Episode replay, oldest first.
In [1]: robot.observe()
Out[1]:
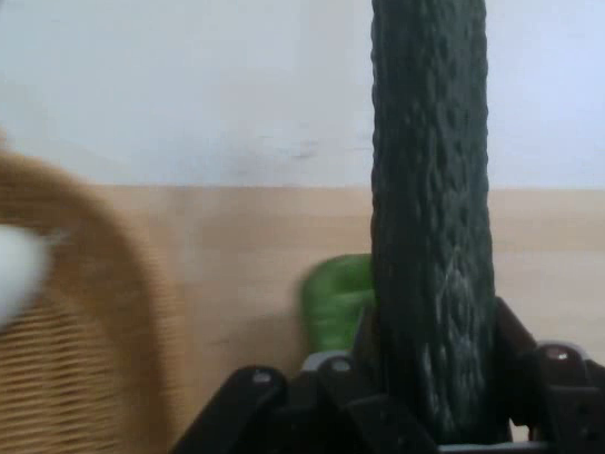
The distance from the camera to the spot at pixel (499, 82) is nineteen inches.
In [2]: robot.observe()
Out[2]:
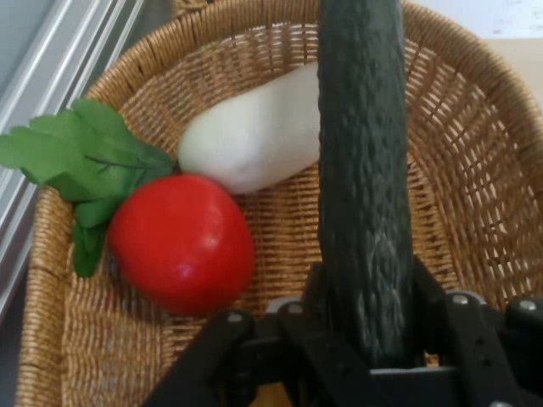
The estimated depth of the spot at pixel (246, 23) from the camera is thirteen inches.
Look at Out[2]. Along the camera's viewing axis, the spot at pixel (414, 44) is twelve inches out.
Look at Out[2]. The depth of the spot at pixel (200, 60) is thirteen inches.
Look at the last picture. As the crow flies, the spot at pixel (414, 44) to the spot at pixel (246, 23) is four inches.
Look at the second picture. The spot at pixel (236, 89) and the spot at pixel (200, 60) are one inch apart.
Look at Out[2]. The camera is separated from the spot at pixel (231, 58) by thirteen inches.
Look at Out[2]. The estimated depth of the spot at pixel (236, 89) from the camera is thirteen inches.
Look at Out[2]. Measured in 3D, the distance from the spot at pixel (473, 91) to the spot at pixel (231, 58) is six inches.
